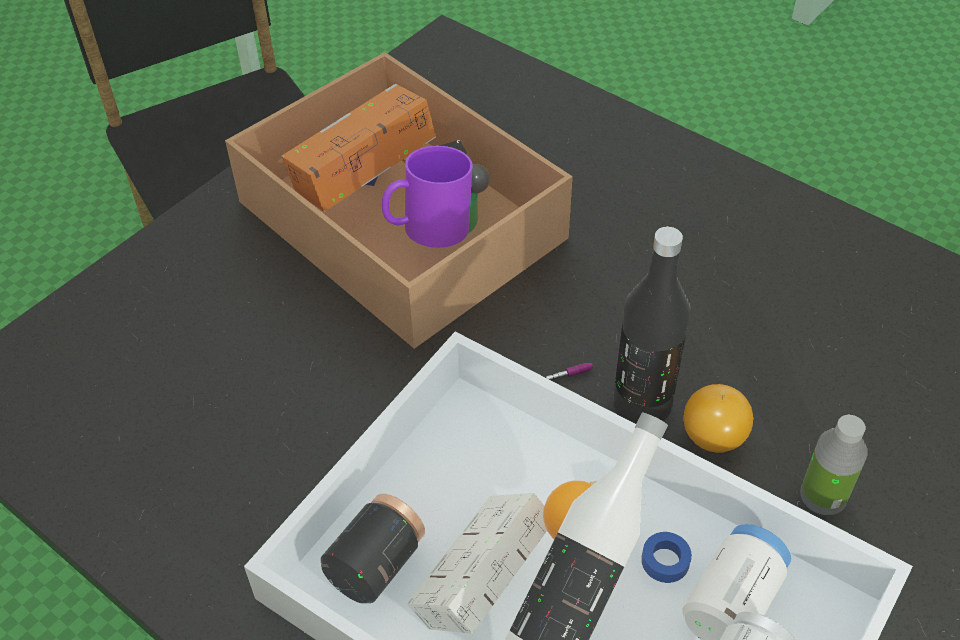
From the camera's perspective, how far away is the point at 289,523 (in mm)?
1267

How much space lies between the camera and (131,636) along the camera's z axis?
224.9 cm

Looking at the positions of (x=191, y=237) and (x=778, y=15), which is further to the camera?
(x=778, y=15)

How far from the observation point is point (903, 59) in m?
3.44

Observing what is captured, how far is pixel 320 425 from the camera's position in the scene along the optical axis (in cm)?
144.6

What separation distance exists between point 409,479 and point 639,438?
1.101 feet

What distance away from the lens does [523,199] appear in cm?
167.9

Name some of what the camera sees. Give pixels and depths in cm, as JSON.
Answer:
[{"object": "mug", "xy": [434, 202], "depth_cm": 151.1}, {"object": "plug", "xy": [572, 371], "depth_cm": 148.5}]

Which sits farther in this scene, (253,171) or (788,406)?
(253,171)

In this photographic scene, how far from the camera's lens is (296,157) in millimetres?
1579

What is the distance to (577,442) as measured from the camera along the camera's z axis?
4.658 feet

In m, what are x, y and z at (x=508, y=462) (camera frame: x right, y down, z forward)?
(0.035, 0.176, 1.402)

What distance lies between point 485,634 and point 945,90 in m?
2.69

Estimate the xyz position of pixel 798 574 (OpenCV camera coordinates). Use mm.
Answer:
(363, 290, 1297)

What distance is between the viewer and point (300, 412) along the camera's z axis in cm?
145.9

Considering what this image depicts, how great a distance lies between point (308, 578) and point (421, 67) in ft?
3.17

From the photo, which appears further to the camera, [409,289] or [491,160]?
[491,160]

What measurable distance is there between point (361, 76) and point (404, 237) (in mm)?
276
